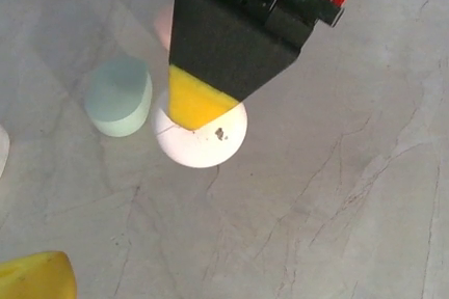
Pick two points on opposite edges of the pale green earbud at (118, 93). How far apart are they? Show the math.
Actual size ≈ 5.9 cm
Endpoints: (118, 57), (118, 137)
Apparent size = 137 − 57 = 80 px
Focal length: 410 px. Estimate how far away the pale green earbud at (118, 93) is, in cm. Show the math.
Distance = focal length × actual size ÷ apparent size = 410 × 5.9 ÷ 80 = 30.2 cm
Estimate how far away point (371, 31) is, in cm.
35.1
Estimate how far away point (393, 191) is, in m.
0.267
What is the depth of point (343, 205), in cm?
26.1
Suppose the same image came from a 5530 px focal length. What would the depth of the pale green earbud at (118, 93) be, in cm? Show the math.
Distance = focal length × actual size ÷ apparent size = 5530 × 5.9 ÷ 80 = 407.8 cm
